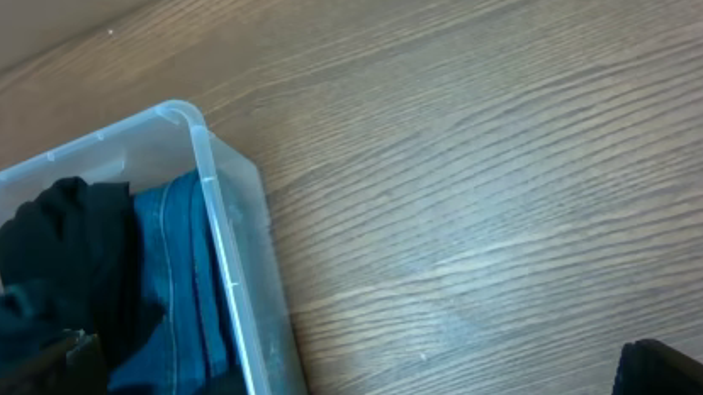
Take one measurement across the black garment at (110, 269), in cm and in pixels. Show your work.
True size ≈ 14.6 cm
Edge pixels: (26, 203), (162, 311)
Size in pixels = sqrt((162 - 26)^2 + (311 - 203)^2) = 174 px
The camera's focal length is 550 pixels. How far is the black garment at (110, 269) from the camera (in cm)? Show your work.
Depth = focal length * true size / size in pixels = 550 * 14.6 / 174 = 46.1 cm
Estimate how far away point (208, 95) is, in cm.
58.5
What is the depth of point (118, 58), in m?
0.628
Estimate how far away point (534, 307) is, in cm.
45.6
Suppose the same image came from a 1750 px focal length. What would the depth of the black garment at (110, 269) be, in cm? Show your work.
Depth = focal length * true size / size in pixels = 1750 * 14.6 / 174 = 146.8 cm
